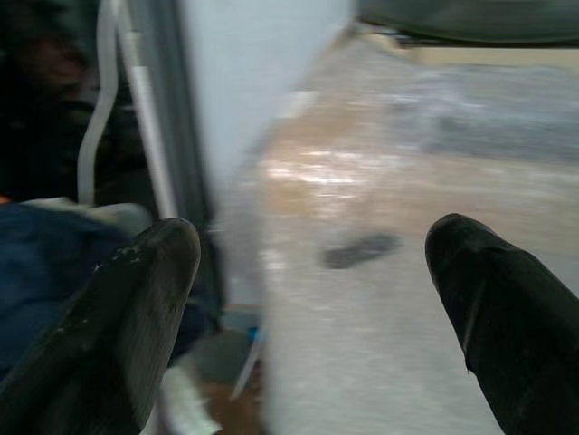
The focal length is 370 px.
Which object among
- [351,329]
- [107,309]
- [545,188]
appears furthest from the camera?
[351,329]

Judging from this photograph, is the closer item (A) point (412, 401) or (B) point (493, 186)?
(B) point (493, 186)

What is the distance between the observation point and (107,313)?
0.197 feet

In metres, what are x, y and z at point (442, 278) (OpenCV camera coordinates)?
(0.038, 0.016, 0.094)

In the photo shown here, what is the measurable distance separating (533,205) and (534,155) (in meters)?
0.04

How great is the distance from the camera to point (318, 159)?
284mm

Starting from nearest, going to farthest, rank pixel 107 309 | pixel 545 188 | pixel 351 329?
pixel 107 309, pixel 545 188, pixel 351 329

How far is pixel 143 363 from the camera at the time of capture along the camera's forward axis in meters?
0.07

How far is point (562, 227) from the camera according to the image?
0.25m

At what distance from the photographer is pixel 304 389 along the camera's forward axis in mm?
351

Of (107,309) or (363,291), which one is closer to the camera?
(107,309)

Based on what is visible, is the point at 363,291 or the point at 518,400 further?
the point at 363,291

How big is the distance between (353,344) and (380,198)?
131mm

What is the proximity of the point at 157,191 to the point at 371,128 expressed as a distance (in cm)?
72.3

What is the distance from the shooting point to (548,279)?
2.66 inches

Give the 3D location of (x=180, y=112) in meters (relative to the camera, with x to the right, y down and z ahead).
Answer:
(-0.255, -0.235, 0.836)

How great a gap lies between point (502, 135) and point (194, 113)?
28.48 inches

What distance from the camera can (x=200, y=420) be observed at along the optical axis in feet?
1.61

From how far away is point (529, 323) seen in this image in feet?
0.21

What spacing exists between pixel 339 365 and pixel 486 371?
0.889 feet

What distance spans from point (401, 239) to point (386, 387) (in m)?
0.14

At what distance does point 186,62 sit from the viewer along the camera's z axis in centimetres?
80.7

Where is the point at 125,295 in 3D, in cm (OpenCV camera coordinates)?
(-2.9, 1.4, 6.4)
